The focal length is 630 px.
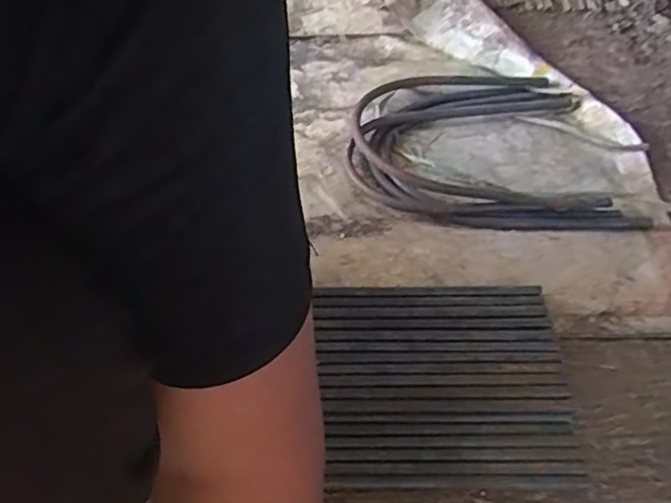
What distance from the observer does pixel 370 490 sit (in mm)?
526

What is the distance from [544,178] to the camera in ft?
2.58

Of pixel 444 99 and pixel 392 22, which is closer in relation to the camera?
pixel 444 99

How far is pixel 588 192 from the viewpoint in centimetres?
76.1

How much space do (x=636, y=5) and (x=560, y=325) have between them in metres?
0.62

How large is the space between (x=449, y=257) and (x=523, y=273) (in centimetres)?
7.4

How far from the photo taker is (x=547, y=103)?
85.2cm

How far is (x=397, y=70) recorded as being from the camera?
90.0cm

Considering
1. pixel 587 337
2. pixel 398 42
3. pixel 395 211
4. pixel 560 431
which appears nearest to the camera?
pixel 560 431

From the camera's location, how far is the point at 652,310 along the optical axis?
2.218 ft

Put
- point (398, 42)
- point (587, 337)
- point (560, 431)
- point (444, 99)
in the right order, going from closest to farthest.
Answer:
point (560, 431)
point (587, 337)
point (444, 99)
point (398, 42)

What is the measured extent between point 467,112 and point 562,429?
42.2 centimetres

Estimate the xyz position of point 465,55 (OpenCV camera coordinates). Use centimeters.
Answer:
(16.7, -25.7, 93.6)

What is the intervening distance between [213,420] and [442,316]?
0.42m

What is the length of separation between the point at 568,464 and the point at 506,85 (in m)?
0.49

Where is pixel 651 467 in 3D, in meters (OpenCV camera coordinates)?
(0.266, 0.189, 0.572)

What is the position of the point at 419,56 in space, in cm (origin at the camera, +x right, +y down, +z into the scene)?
(10.4, -25.3, 91.1)

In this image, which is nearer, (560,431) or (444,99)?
(560,431)

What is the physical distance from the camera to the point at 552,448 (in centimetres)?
56.2

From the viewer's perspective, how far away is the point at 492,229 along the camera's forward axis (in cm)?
73.0

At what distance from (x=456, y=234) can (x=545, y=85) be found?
10.80 inches

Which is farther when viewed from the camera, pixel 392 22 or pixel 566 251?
pixel 392 22

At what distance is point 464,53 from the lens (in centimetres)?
93.9
